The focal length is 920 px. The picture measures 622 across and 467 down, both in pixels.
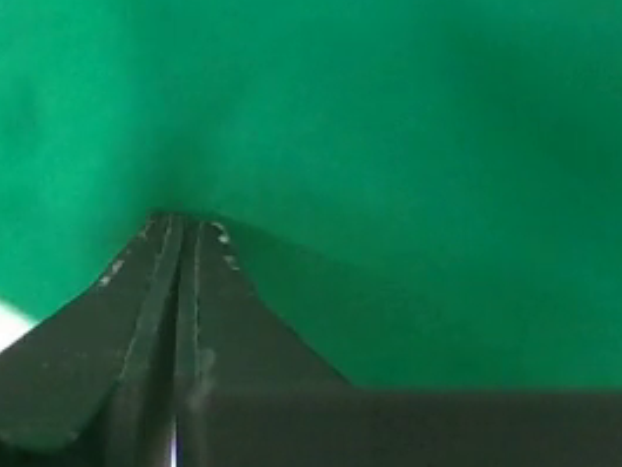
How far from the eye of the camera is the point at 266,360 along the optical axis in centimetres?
9.0

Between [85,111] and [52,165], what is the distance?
15 millimetres

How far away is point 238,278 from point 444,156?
0.047 metres

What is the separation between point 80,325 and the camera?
3.84 inches

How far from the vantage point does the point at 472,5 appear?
0.137 metres

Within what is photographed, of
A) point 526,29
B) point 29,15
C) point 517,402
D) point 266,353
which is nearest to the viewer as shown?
point 517,402

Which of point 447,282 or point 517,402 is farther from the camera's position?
point 447,282

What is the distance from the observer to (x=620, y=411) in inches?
1.45

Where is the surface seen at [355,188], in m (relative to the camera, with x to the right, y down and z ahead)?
(0.007, -0.008, 0.154)

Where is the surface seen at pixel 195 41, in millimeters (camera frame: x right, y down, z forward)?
(-20, -33, 153)

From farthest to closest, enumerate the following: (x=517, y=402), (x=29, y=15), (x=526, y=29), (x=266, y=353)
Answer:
(x=29, y=15)
(x=526, y=29)
(x=266, y=353)
(x=517, y=402)

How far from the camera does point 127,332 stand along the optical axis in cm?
9.7

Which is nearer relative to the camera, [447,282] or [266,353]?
[266,353]

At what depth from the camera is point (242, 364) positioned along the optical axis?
0.089 m

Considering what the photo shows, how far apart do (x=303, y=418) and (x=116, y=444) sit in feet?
0.155

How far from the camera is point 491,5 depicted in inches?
5.37

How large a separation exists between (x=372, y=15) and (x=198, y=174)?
0.137 feet

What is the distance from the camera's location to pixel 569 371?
0.153 m

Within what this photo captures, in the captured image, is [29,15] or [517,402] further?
[29,15]

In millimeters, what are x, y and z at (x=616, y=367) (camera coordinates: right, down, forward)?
(47, 20, 150)

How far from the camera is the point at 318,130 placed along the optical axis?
0.152 meters

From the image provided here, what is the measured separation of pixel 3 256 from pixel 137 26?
0.063 metres
